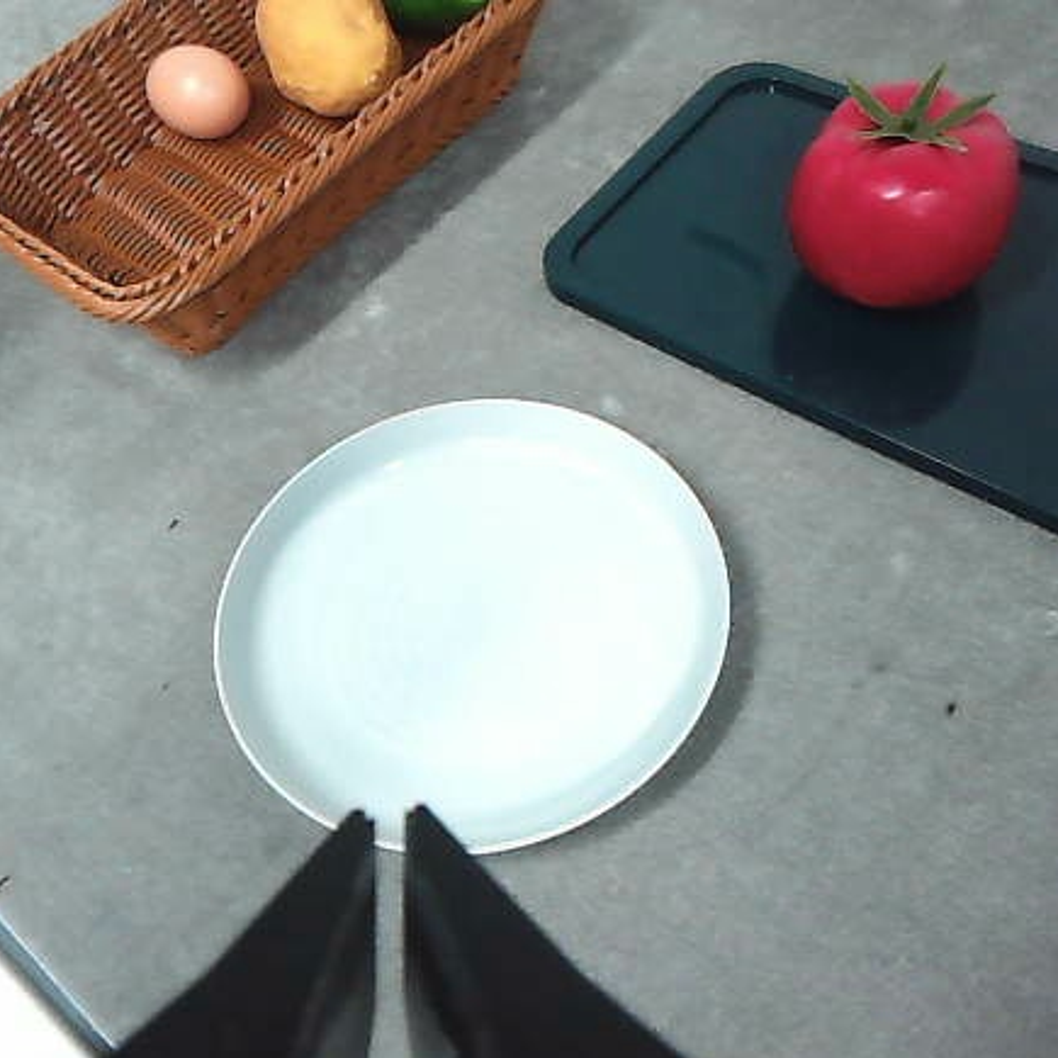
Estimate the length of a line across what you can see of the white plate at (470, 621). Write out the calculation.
Real size ≈ 18.3 cm
Opposite edges: (215, 627), (728, 627)
Size in the image = 728 − 215 = 513 px
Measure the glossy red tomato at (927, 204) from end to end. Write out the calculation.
Real size ≈ 7.5 cm
Opposite edges: (817, 138), (998, 247)
Size in the image = √((998 − 817)² + (247 − 138)²) = 211 px
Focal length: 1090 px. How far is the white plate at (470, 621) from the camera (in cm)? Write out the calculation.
Distance = focal length × real size / size in the image = 1090 × 18.3 / 513 = 38.9 cm
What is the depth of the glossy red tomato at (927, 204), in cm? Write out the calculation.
Distance = focal length × real size / size in the image = 1090 × 7.5 / 211 = 38.7 cm
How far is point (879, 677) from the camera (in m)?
0.36
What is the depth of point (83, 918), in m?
0.38
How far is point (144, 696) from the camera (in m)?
0.42
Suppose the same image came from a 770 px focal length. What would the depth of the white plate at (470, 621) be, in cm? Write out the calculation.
Distance = focal length × real size / size in the image = 770 × 18.3 / 513 = 27.5 cm
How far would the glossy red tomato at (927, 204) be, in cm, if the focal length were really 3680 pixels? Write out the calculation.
Distance = focal length × real size / size in the image = 3680 × 7.5 / 211 = 130.8 cm
